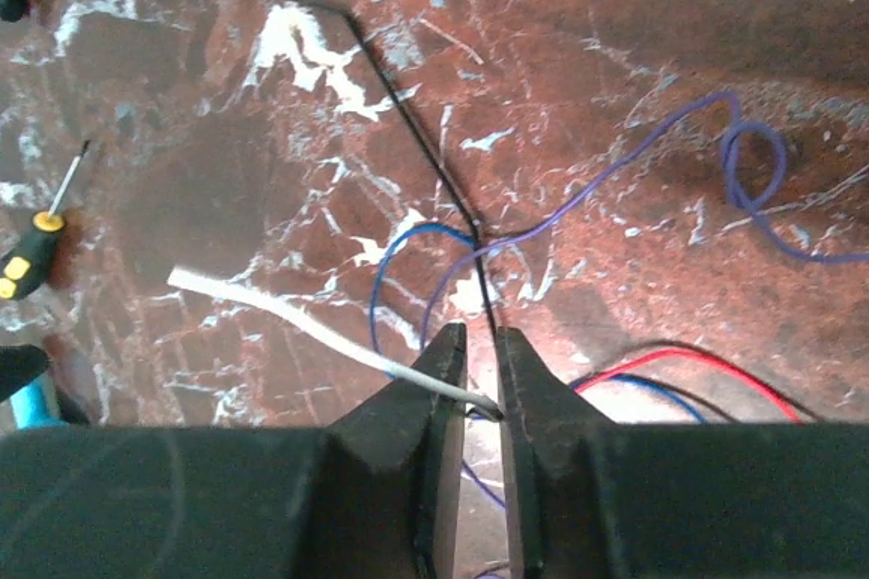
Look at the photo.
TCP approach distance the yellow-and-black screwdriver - 16.1 centimetres
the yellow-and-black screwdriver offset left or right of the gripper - 29.1 centimetres to the left
